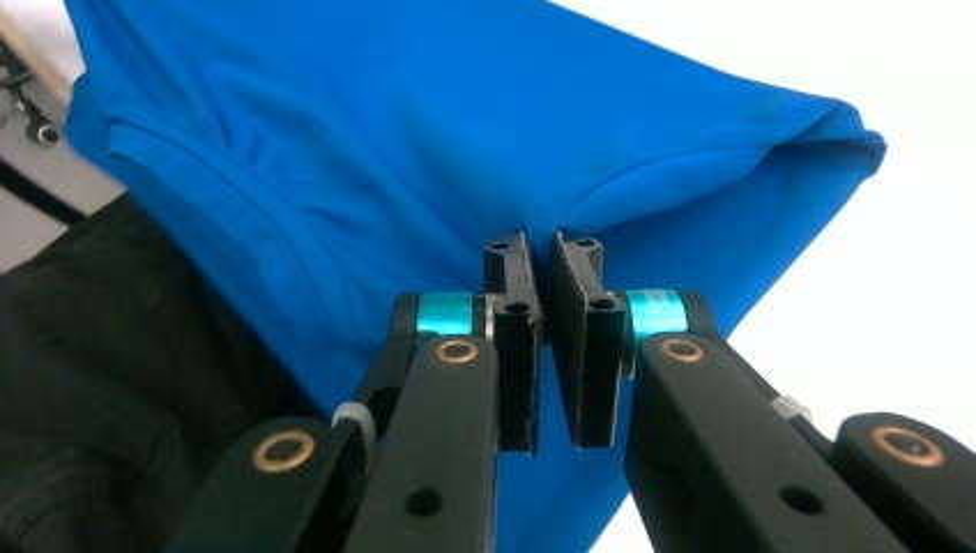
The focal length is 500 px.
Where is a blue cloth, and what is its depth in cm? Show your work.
Location: (337, 137)
Edge pixels: (141, 203), (841, 203)
Apparent size = 841 - 141 = 700 px
Actual size ≈ 25.2 cm
Distance = focal length · actual size / apparent size = 500 · 25.2 / 700 = 18.0 cm
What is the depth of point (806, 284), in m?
0.23
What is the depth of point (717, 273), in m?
0.17
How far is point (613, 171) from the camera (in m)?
0.14
